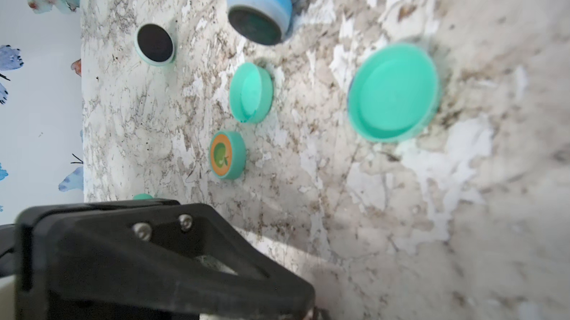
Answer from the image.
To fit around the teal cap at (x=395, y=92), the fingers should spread 2.6 cm.
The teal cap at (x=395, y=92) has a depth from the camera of 7.4 cm.
